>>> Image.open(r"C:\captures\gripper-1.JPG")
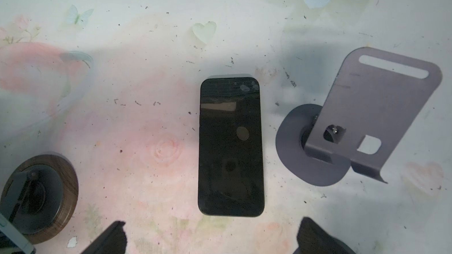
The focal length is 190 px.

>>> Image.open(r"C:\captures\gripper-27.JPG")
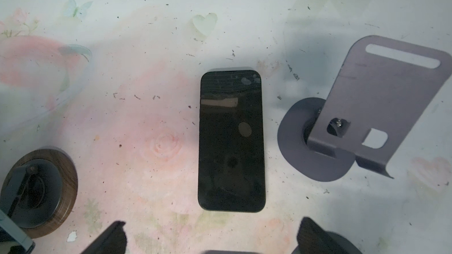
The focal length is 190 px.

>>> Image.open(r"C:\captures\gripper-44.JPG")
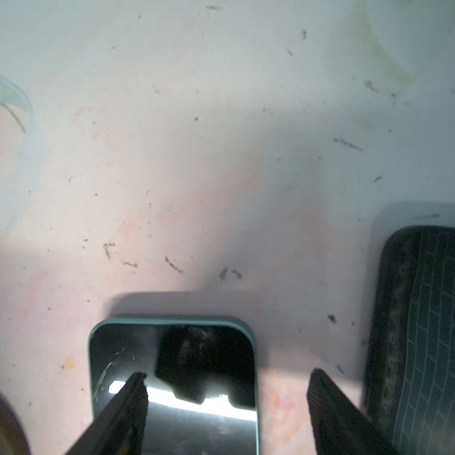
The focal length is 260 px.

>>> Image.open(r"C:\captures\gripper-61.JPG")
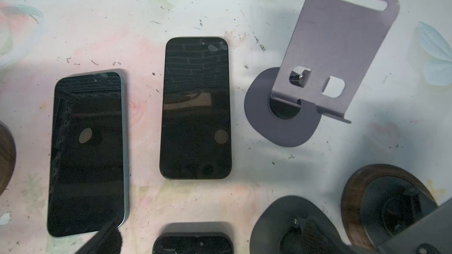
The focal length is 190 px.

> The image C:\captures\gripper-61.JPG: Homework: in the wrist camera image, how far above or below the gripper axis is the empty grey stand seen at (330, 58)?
up by 0.060 metres
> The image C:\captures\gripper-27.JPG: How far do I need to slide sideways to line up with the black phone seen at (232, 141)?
right by 0.029 metres
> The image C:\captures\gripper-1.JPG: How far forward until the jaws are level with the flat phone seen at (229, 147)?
0.122 metres
